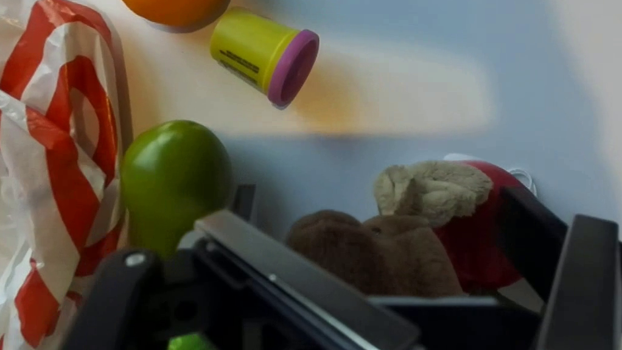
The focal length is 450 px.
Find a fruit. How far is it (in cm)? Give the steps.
Pixel: (176, 167)
Endpoints: (129, 218), (218, 138)
Size in the image = √((218 − 129)² + (218 − 138)²) = 120 px
True size ≈ 7.3 cm
Depth = focal length × true size / size in the image = 450 × 7.3 / 120 = 27.4 cm
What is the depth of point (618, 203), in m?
0.28
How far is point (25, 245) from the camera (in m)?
0.26
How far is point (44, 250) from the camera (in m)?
0.23
